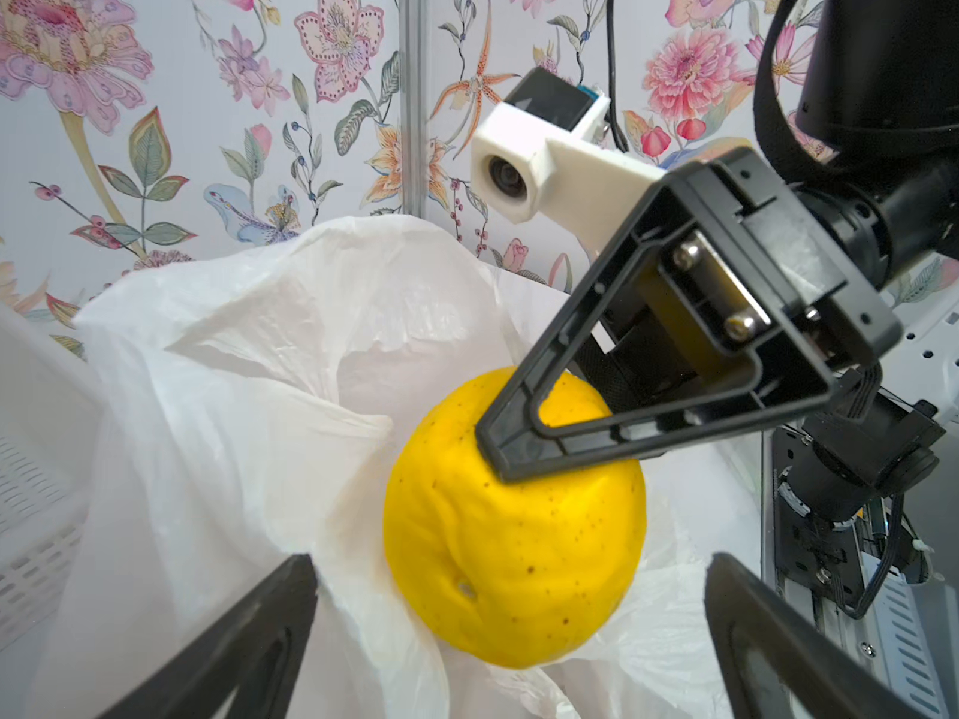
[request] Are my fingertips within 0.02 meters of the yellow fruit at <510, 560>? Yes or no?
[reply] Yes
